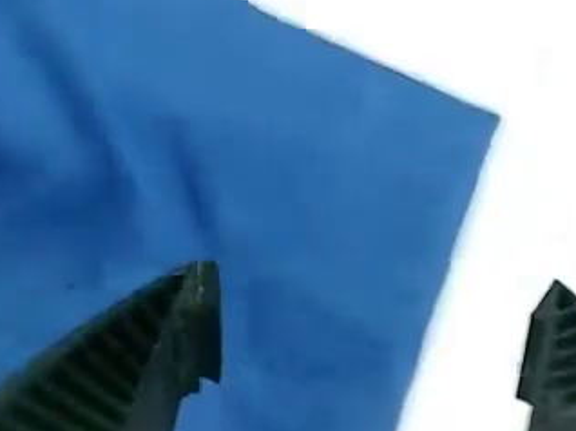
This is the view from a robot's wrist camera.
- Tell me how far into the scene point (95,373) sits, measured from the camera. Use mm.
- 104 millimetres
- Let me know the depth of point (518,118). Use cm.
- 33.0 centimetres
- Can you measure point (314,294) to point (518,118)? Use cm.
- 11.6 centimetres
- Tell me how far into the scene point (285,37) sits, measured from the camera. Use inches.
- 11.3 inches
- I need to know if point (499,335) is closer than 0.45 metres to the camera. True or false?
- True
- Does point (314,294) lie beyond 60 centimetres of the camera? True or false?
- False
